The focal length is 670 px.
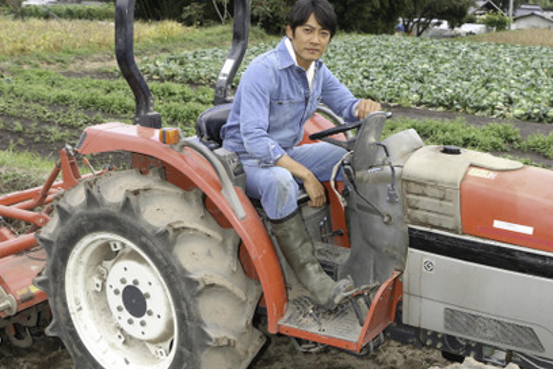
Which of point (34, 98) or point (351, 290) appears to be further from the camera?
point (34, 98)

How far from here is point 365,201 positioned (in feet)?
9.22

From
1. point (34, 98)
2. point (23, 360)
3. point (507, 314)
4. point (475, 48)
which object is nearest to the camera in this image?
point (507, 314)

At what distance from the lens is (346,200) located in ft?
9.88

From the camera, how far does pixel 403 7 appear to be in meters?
35.4

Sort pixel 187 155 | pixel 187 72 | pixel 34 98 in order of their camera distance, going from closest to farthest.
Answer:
pixel 187 155
pixel 34 98
pixel 187 72

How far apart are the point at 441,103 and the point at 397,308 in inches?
345

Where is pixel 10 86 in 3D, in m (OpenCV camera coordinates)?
(-4.69, -1.73, 12.05)

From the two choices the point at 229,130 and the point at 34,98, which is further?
the point at 34,98

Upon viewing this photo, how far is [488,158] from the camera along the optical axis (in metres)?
2.78

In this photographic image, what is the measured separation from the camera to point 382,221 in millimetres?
2767

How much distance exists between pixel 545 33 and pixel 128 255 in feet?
109

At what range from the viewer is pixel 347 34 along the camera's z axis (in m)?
29.5

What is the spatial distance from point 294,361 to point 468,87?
9349 millimetres

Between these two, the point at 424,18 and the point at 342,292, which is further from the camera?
the point at 424,18

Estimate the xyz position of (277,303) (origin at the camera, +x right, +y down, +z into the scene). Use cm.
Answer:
(0, 51, 290)

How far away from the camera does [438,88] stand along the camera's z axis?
11.8 metres

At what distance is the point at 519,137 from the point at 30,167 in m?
5.90

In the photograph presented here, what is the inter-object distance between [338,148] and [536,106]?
834 cm

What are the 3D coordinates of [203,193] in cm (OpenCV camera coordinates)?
(-34, 4, 316)

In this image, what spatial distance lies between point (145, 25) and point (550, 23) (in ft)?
170

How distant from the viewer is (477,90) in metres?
11.6

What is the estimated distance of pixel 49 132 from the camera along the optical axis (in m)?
8.92
